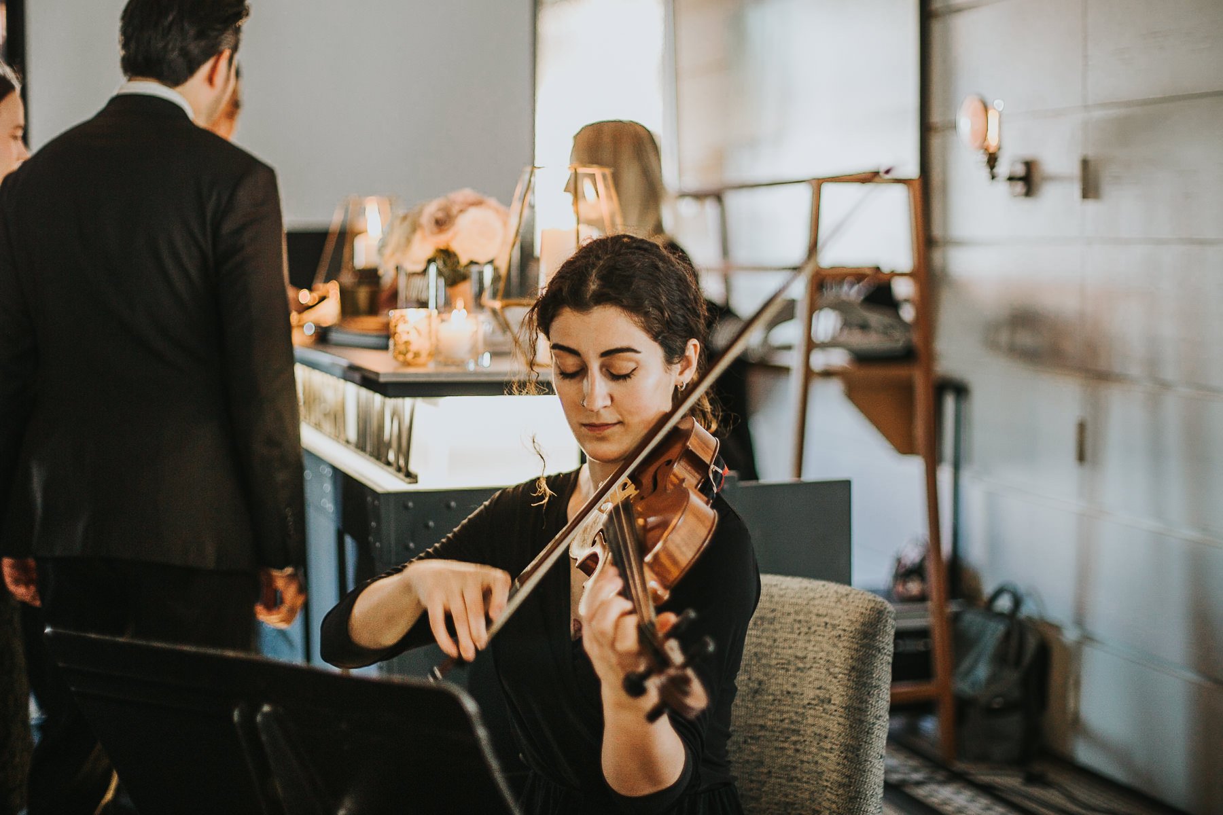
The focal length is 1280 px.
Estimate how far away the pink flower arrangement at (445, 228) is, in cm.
234.6
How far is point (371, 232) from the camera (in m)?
3.19
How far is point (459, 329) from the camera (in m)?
2.16
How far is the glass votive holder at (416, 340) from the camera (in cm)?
214.6
